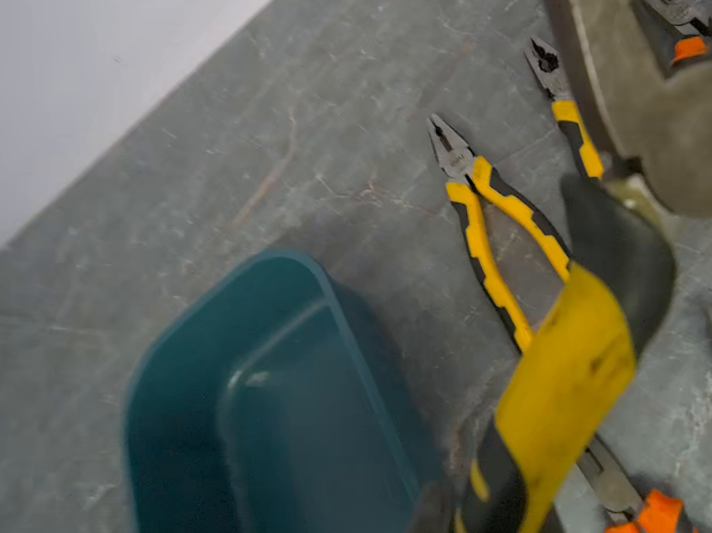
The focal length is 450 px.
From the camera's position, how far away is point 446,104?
329 mm

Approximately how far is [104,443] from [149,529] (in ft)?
0.565

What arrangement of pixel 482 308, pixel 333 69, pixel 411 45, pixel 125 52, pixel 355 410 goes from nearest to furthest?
pixel 482 308, pixel 355 410, pixel 411 45, pixel 333 69, pixel 125 52

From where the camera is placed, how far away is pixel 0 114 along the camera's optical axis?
0.539 m

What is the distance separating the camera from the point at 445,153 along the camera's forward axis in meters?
0.300

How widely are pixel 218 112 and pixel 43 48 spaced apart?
0.159 m

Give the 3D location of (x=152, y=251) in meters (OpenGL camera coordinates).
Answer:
(-0.177, 0.014, -0.479)

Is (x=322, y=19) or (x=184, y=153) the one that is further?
(x=184, y=153)

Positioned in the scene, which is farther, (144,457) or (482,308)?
(144,457)

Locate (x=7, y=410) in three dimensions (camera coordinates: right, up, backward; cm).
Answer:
(-32.0, -12.8, -54.0)

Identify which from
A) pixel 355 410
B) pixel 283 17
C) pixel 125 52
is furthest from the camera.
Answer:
pixel 125 52

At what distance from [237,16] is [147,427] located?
371 mm

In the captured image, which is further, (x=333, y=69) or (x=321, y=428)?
(x=333, y=69)

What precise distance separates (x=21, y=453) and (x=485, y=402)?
17.67 inches

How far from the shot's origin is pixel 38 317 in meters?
0.557

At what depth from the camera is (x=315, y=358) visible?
1.094ft

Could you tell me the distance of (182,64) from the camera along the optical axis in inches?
20.81

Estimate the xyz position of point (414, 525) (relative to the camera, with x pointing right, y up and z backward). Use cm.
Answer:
(1.1, -4.3, -8.2)

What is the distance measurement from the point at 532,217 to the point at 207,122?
0.353 m

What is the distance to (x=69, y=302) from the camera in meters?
0.531

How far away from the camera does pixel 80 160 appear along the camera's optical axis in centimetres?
59.1

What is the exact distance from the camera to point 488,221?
28.5cm

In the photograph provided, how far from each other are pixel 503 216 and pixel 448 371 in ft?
0.322
